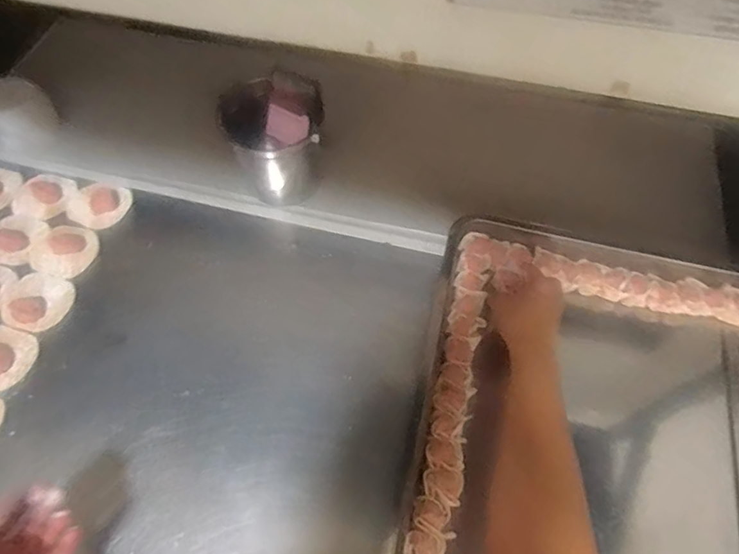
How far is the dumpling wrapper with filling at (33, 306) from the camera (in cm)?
65.2
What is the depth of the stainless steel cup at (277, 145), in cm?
68.6
